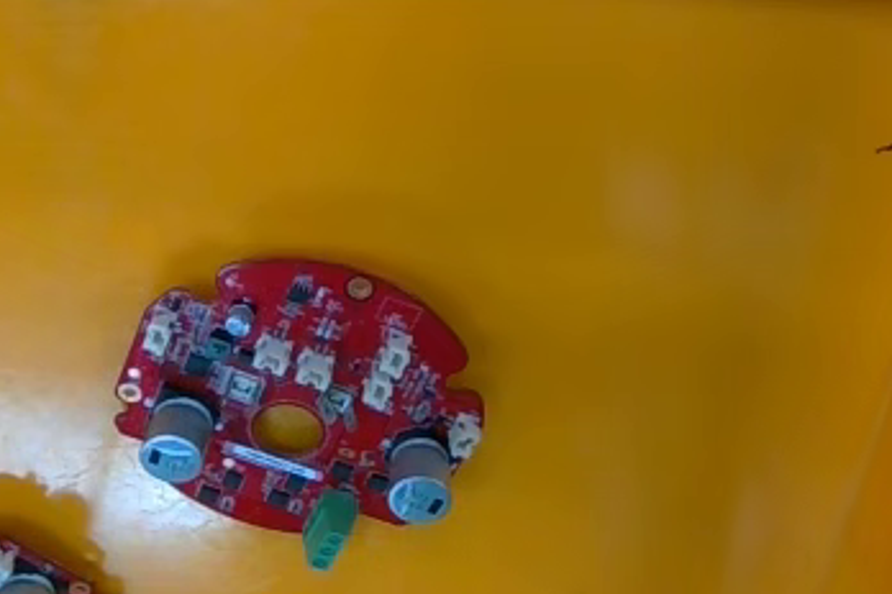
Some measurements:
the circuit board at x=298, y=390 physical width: 8.6 centimetres
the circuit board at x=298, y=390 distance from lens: 25.4 centimetres
